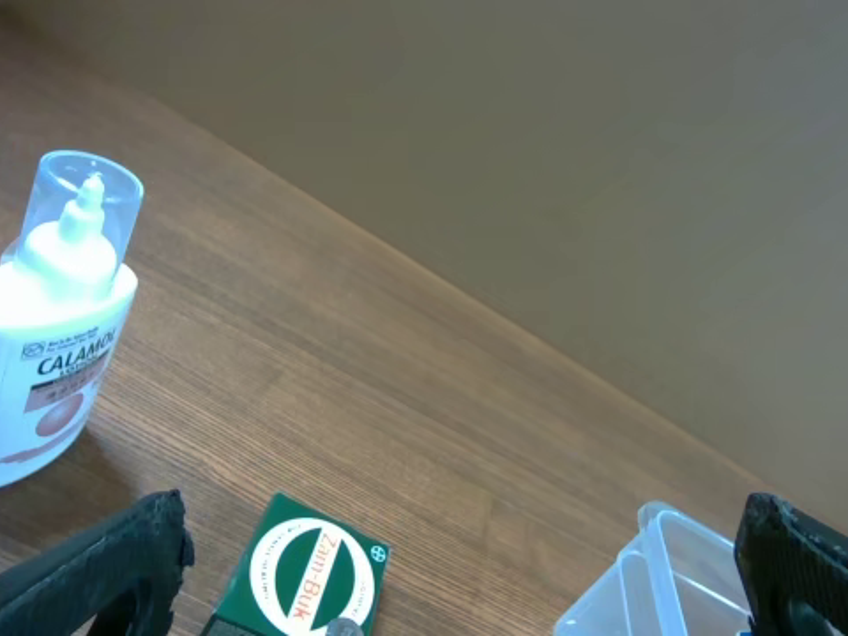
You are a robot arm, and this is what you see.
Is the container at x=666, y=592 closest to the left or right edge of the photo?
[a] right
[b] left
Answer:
a
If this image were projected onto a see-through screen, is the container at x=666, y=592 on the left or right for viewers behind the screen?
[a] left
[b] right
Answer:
a
